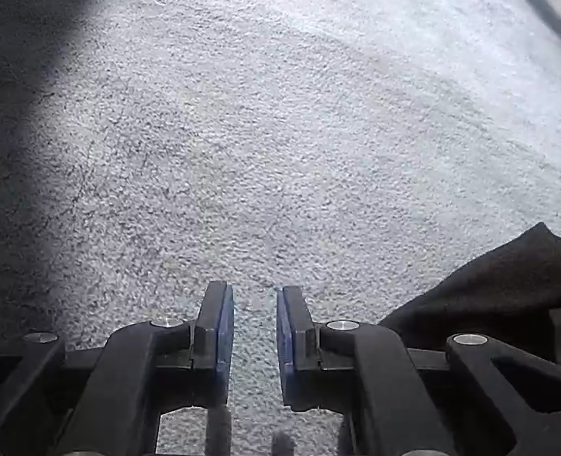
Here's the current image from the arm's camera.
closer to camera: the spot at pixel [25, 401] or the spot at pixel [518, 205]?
spot at pixel [25, 401]
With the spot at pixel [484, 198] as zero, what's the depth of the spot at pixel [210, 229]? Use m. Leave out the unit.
-0.084
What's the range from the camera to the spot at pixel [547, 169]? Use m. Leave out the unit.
0.336
